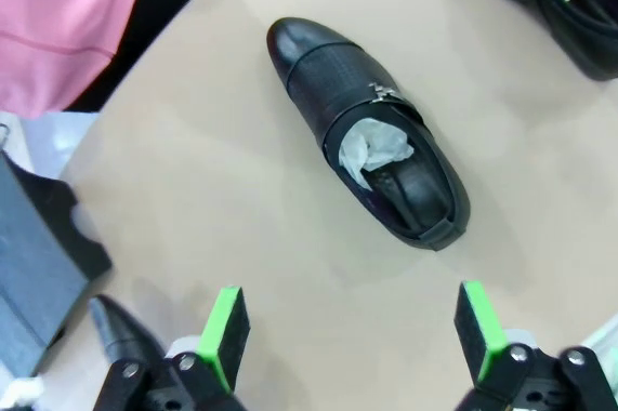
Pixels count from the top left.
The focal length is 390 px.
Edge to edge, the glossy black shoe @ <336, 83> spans 7.8 cm.
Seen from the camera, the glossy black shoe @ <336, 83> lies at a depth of 32.5 cm.
